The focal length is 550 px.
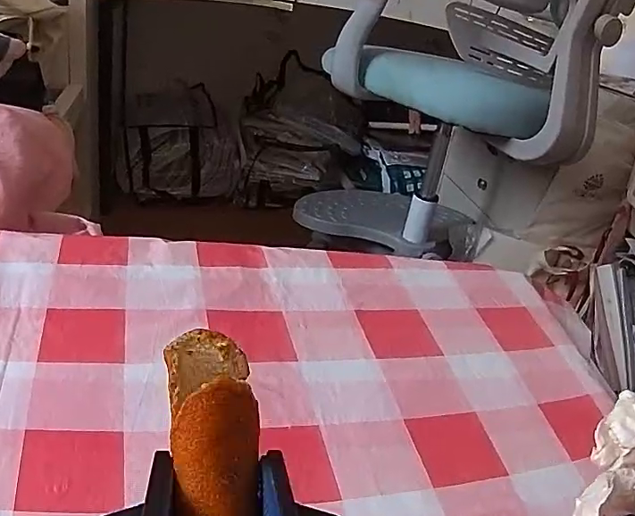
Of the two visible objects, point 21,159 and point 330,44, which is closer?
point 21,159

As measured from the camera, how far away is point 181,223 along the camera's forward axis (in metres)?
1.41

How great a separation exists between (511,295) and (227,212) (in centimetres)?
110.4

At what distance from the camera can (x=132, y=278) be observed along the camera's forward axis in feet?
1.32

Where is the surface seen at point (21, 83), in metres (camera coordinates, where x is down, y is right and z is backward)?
(-0.281, -0.432, -0.722)

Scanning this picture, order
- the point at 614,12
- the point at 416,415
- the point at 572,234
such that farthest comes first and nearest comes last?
the point at 572,234, the point at 614,12, the point at 416,415

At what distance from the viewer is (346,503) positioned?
274mm

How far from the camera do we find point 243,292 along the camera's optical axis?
0.42 metres

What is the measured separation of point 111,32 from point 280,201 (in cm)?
65.1

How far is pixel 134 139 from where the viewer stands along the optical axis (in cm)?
136.2

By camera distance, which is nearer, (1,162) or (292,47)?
(1,162)

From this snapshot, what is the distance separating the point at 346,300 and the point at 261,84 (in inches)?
50.89

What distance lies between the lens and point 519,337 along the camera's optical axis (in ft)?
1.44

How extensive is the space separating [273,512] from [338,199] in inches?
45.86

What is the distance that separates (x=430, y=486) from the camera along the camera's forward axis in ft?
0.97

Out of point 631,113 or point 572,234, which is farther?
point 572,234

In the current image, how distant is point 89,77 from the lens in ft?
3.43

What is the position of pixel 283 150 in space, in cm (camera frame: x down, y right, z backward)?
(-29.9, -8.8, -151.4)

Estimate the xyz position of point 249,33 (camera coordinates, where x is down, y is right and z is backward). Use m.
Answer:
(-0.689, -0.180, -1.578)

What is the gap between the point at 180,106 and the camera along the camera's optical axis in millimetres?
1503

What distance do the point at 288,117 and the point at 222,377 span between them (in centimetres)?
149.9

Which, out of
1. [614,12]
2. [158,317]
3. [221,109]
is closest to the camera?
[158,317]

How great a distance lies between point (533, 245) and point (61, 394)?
96.2 cm
